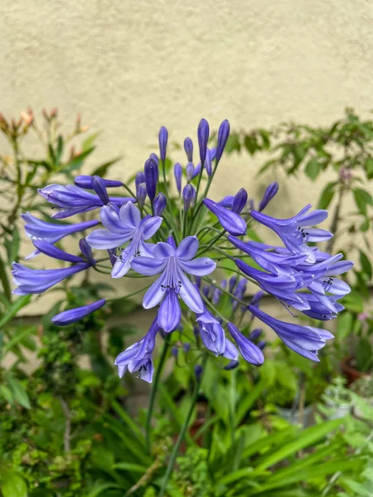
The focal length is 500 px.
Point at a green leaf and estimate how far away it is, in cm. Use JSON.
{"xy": [300, 442], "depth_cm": 43.5}
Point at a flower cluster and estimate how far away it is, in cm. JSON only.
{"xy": [190, 256], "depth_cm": 26.2}
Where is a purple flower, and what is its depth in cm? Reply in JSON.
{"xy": [173, 279], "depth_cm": 27.2}
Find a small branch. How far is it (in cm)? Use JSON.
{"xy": [67, 424], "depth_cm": 41.8}
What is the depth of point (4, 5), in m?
0.525
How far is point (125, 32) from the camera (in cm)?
56.5
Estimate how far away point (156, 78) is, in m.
0.592
